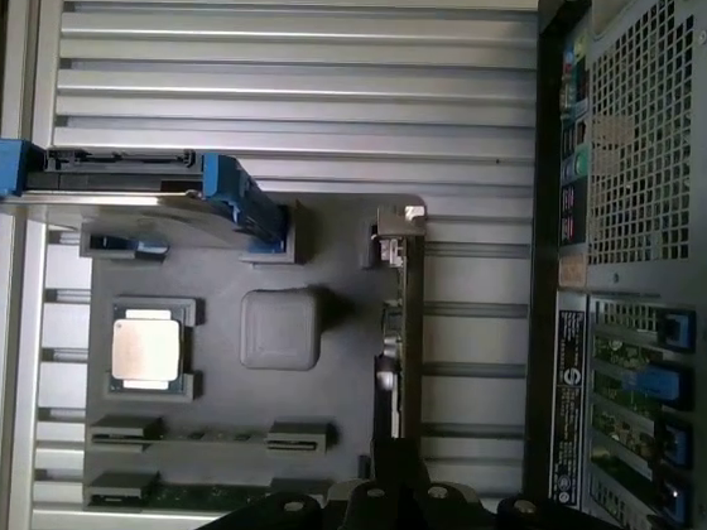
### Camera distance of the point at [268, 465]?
~318 millimetres

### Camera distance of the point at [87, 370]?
~327 millimetres

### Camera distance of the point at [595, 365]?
~299 millimetres

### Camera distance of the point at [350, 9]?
~339 millimetres

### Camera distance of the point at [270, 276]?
~326 millimetres

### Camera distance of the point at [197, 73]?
~341 millimetres

